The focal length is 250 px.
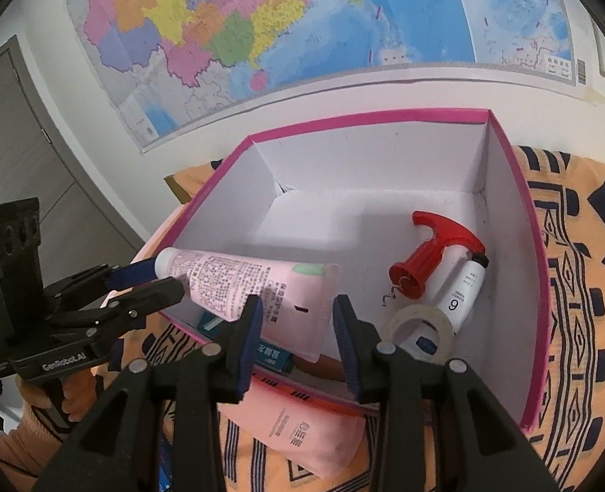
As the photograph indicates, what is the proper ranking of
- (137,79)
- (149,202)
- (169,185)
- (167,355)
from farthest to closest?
(149,202), (169,185), (137,79), (167,355)

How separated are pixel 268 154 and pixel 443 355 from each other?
0.302 metres

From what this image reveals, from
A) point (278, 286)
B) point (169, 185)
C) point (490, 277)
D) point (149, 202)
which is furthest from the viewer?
point (149, 202)

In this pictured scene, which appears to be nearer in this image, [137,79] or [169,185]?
[137,79]

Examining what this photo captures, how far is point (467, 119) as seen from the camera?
0.168 meters

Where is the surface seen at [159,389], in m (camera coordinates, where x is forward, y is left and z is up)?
(0.061, 0.046, -0.047)

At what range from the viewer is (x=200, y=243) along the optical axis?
0.257m

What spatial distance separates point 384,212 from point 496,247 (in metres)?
0.132

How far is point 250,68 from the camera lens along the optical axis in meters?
0.270

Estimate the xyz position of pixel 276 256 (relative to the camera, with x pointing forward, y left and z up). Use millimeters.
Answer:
(290, 31, -12)

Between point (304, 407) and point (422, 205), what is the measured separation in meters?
0.230

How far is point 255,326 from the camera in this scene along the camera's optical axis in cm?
9.9

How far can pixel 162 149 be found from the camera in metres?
0.523

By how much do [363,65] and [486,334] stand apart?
0.943ft

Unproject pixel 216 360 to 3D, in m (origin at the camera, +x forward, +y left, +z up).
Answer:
(0.072, 0.028, -0.038)

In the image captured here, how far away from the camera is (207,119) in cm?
38.2

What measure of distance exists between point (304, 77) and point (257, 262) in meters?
0.246

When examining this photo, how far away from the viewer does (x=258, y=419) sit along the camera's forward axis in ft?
0.516

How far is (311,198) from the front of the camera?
0.330 m

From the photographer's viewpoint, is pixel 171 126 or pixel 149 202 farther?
pixel 149 202

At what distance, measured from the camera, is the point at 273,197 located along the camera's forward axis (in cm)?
35.7

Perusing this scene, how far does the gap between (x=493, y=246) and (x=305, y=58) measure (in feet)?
0.941

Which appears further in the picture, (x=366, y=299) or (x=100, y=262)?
(x=100, y=262)
